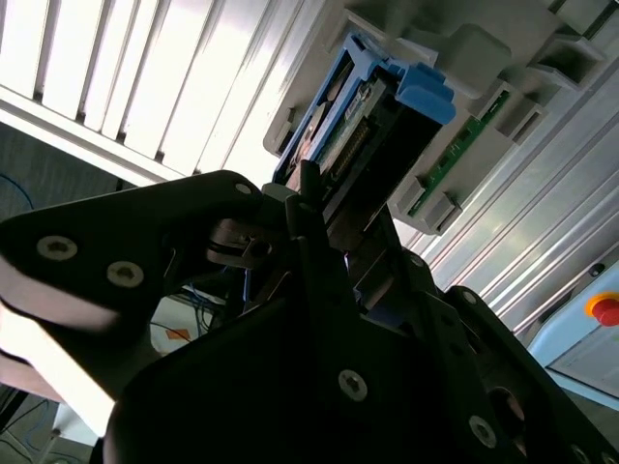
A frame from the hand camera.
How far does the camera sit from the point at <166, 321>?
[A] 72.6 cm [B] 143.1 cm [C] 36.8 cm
B

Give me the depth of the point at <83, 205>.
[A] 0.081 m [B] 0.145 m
A

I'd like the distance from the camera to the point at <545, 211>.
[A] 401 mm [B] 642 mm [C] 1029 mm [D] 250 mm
A

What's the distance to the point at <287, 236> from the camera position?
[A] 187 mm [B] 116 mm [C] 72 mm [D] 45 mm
B

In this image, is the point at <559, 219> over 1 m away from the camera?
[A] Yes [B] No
B

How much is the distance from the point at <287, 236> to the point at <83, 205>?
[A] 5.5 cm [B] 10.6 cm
A

